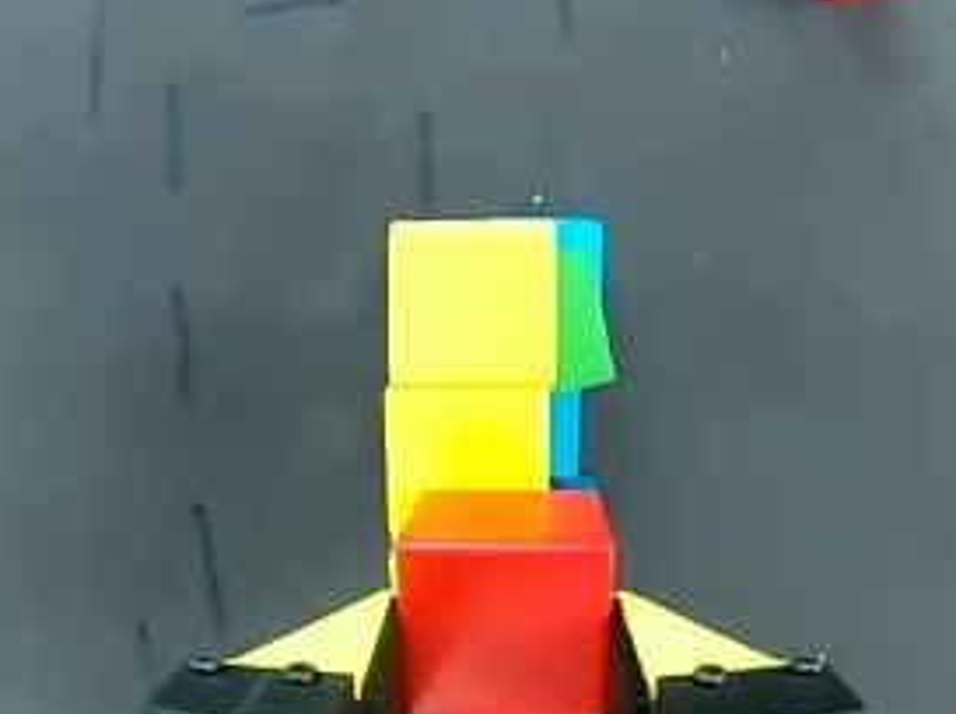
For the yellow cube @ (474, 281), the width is 3.0 cm.
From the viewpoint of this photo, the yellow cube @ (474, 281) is 13.3 cm away.
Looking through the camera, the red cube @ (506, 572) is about 10.1 cm away.
